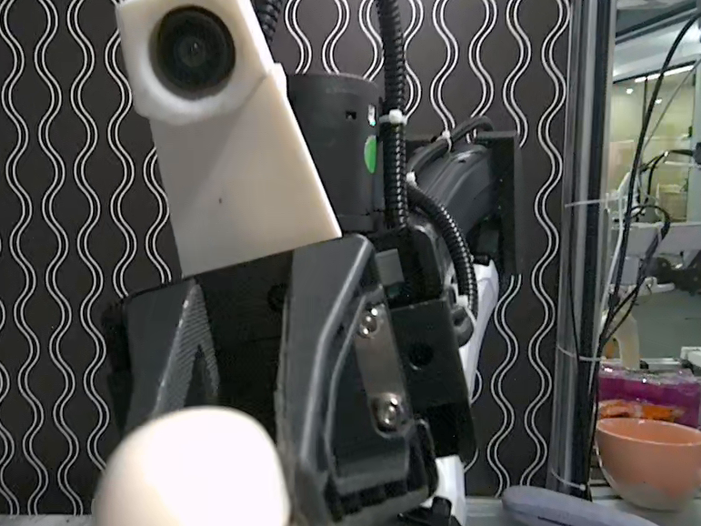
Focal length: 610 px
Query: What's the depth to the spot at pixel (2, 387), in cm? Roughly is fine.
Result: 70 cm or so.
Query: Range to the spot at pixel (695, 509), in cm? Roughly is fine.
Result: Estimated at 78 cm.
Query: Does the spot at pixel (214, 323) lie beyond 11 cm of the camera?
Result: Yes
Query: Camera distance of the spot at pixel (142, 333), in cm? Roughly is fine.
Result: Its depth is about 15 cm.
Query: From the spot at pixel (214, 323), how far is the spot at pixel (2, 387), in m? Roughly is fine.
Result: My estimate is 0.68 m.
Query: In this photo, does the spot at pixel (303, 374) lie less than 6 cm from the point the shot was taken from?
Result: No
